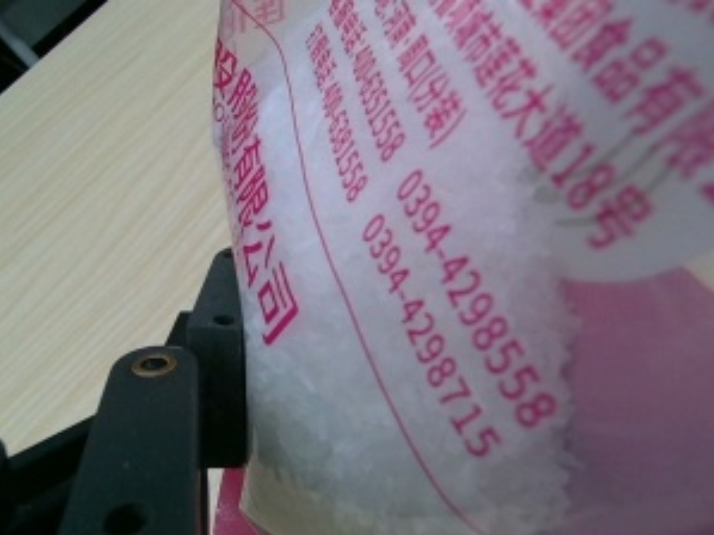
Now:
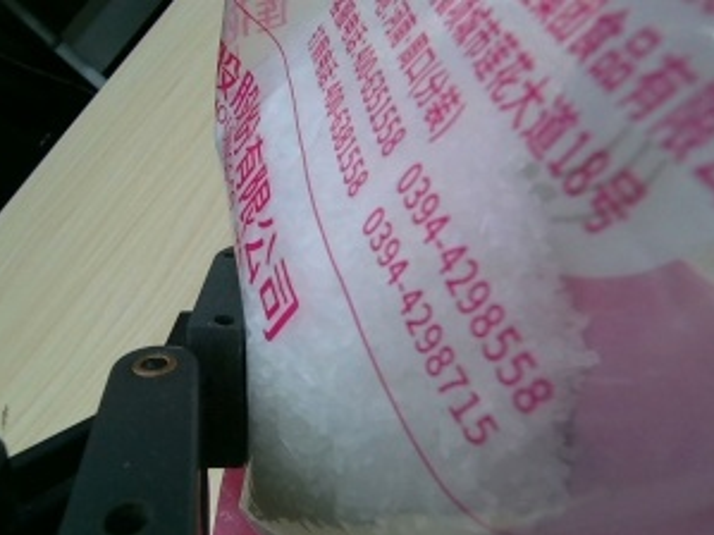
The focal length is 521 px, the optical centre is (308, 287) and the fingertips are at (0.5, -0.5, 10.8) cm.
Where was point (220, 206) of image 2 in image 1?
[179, 183]
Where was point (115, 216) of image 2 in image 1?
[57, 183]
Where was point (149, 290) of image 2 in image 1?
[92, 260]
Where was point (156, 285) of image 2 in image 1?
[101, 255]
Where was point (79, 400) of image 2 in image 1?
[4, 370]
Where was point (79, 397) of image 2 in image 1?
[4, 367]
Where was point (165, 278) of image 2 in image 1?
[112, 249]
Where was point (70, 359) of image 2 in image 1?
out of view
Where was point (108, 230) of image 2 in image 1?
[48, 197]
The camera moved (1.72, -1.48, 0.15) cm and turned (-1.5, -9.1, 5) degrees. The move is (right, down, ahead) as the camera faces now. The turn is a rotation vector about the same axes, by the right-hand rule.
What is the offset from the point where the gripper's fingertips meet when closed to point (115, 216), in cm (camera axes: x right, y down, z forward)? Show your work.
Same point in image 1: (57, 183)
Lens distortion: small
Corrected for the turn = (57, 183) rotated by (1.5, 9.1, -5) degrees = (143, 193)
Parallax in x = 143 - 115 = 28 px
Pixels from centre = 143 - 308 = -165 px
Depth = (focal length * move right - pixels from centre * move ahead) / parallax = (521 * 1.72 - (-165) * 0.15) / 28 = (896.12 - (-24.75)) / 28 = 920.87 / 28 = 32.9 cm
Right of the camera = (x - centre x) * depth / focal length = (115 - 308) * 32.9 / 521 = -12.2 cm
Down from the camera = (y - centre y) * depth / focal length = (216 - 287) * 32.9 / 521 = -4.5 cm
From the fingertips = (right, down, depth) - fingertips = (-12.2, -4.5, 32.9) - (0.5, -0.5, 10.8) = (-12.7, -4.0, 22.1) cm
Between the fingers? no
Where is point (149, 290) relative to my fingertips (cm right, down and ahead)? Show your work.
Same point in image 1: (92, 260)
Lens distortion: small
Corrected for the turn = (92, 260) rotated by (1.5, 9.1, -5) degrees = (181, 263)
Parallax in x = 181 - 149 = 32 px
Pixels from centre = 181 - 308 = -127 px
Depth = (focal length * move right - pixels from centre * move ahead) / parallax = (521 * 1.72 - (-127) * 0.15) / 32 = (896.12 - (-19.05)) / 32 = 915.17 / 32 = 28.6 cm
Right of the camera = (x - centre x) * depth / focal length = (149 - 308) * 28.6 / 521 = -8.7 cm
Down from the camera = (y - centre y) * depth / focal length = (290 - 287) * 28.6 / 521 = 0.2 cm
From the fingertips = (right, down, depth) - fingertips = (-8.7, 0.2, 28.6) - (0.5, -0.5, 10.8) = (-9.2, 0.7, 17.8) cm
Between the fingers? no
